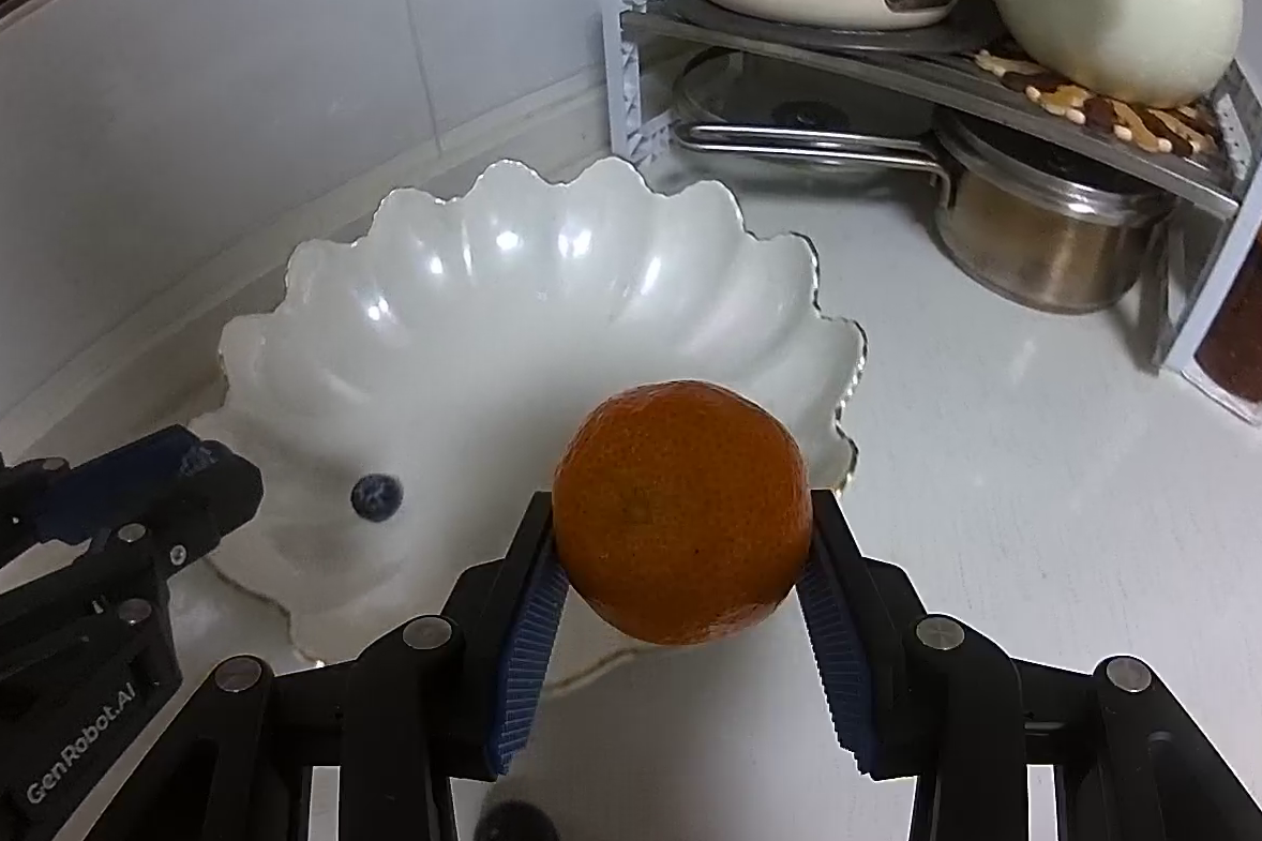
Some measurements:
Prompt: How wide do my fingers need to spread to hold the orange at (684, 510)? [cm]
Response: It measures about 4.0 centimeters.

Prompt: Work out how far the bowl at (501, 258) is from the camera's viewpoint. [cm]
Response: It's 34.8 centimeters away.

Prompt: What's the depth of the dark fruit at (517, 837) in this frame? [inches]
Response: Roughly 6.2 inches from the viewpoint.

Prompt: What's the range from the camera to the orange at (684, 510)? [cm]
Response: Around 9.2 centimeters.

